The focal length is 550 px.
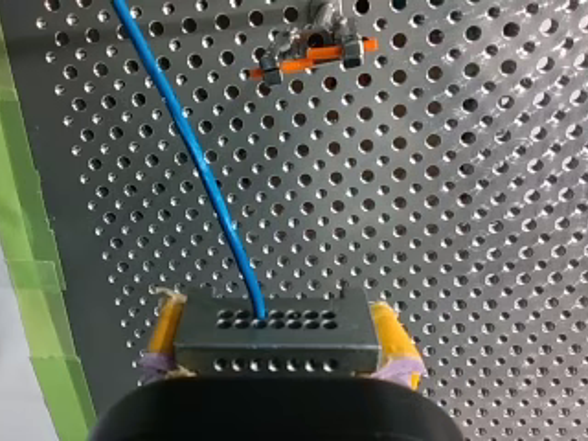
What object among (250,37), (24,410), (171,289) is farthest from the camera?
(24,410)

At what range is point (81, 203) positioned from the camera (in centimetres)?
38.3

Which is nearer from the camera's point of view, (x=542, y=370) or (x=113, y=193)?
(x=113, y=193)

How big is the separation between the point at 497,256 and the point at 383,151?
108mm

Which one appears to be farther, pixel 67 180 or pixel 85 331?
pixel 85 331

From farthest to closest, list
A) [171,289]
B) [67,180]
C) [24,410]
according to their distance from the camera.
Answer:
[24,410] > [171,289] > [67,180]

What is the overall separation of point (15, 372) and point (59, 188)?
0.612ft

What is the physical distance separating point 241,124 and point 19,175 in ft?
0.529

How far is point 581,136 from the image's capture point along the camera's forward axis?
0.336 meters

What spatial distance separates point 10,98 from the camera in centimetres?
35.4

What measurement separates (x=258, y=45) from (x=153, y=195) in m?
0.124

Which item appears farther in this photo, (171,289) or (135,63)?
(171,289)

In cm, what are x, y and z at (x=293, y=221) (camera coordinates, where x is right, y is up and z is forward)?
(-0.1, -0.1, 37.9)

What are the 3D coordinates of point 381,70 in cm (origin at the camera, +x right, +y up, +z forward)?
(5.1, 8.7, 32.8)

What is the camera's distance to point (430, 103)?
0.339 metres

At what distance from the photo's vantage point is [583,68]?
0.320m

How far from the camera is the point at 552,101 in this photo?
32.9 cm

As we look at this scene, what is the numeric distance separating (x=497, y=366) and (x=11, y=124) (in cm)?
38.0

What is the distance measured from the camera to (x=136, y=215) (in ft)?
1.270

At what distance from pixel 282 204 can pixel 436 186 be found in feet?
0.327

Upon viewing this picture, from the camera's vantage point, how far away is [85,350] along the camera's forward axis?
17.34 inches

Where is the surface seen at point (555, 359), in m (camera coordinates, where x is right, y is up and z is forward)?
(0.188, -0.100, 0.405)

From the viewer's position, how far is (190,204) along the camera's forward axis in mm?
376
